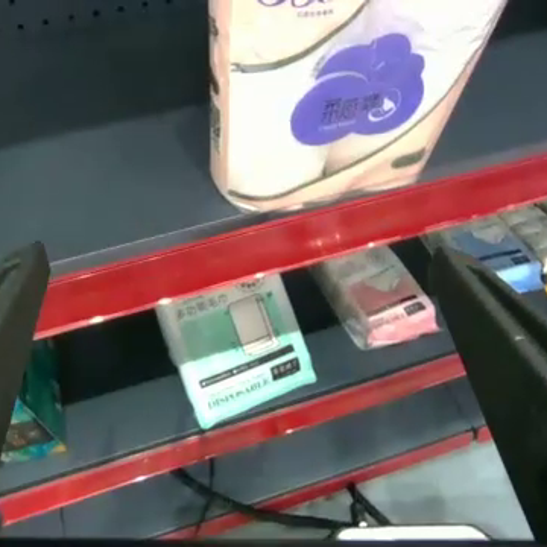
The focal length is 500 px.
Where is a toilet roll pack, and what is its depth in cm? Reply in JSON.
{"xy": [342, 73], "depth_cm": 26.2}
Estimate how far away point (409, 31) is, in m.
0.250
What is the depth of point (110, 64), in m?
0.446
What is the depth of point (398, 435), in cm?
105.4
